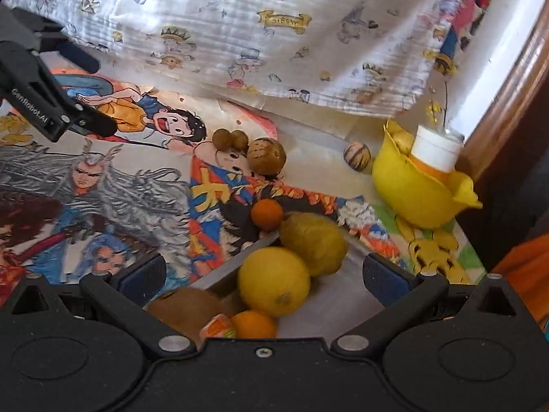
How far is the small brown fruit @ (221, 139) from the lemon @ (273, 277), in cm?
roughly 22.9 centimeters
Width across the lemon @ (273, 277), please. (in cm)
roughly 5.6 centimeters
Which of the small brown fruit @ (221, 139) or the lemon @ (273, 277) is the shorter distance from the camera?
the lemon
